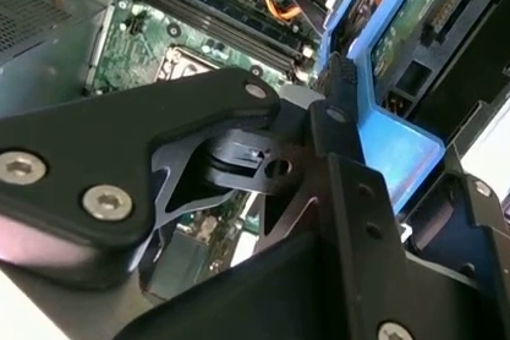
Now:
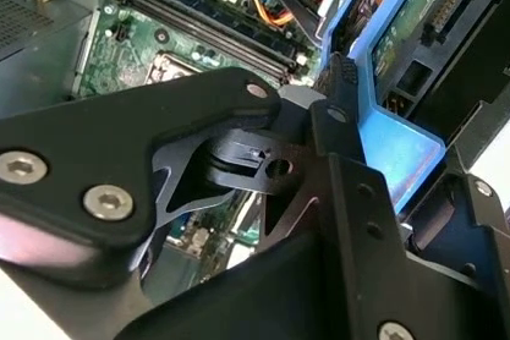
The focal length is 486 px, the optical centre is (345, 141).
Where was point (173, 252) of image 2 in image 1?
[182, 239]
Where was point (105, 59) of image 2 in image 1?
[119, 52]
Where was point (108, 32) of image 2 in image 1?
[122, 26]
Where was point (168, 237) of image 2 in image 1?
[178, 225]
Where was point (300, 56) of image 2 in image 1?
[306, 49]
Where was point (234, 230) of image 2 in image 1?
[242, 216]
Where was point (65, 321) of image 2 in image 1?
on the gripper
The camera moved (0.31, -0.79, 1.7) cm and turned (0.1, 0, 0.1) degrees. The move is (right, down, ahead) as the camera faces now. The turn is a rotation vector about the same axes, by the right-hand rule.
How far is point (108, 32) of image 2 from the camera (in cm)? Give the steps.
Same point in image 1: (122, 26)
Lens distortion: small
With the camera's turn undone = (122, 26) rotated by (-0.1, 0, -0.1) degrees = (122, 27)
Shift in x = 122 - 108 = 14 px
Pixels from centre = 122 - 345 = -223 px
Depth = (focal length * move right - pixels from centre * move ahead) / shift = (486 * 0.31 - (-223) * 1.7) / 14 = (150.66 - (-379.1)) / 14 = 529.76 / 14 = 37.8 cm
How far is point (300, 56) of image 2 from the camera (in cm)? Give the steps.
Same point in image 1: (306, 49)
Lens distortion: small
With the camera's turn undone = (306, 49) rotated by (-0.1, 0, -0.1) degrees = (306, 50)
Shift in x = 306 - 300 = 6 px, too small to triangulate
Depth ~ 36.7 cm
